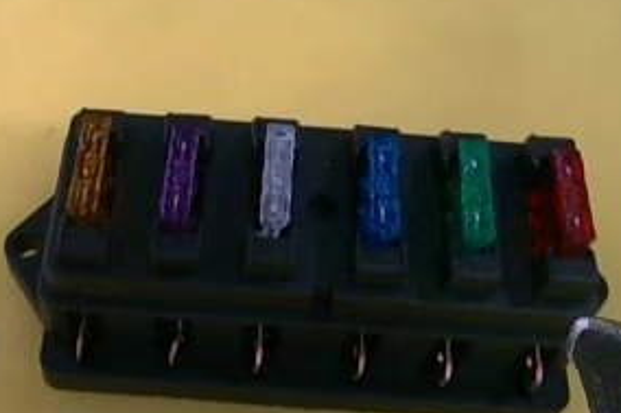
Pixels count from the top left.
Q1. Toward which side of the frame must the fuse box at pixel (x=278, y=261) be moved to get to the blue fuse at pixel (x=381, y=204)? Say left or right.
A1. right

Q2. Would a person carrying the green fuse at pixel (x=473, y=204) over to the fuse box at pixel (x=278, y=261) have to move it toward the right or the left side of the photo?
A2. left

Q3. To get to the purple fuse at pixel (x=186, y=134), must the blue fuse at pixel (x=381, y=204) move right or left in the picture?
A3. left

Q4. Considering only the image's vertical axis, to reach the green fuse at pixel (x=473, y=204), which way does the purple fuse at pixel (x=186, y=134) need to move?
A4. down

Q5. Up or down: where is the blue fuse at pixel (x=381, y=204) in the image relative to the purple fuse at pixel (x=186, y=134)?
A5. down

